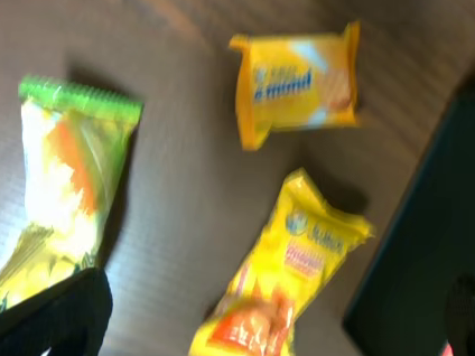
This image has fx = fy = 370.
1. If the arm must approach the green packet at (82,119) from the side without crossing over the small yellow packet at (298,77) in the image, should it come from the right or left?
left
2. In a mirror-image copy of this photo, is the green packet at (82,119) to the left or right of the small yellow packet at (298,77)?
right
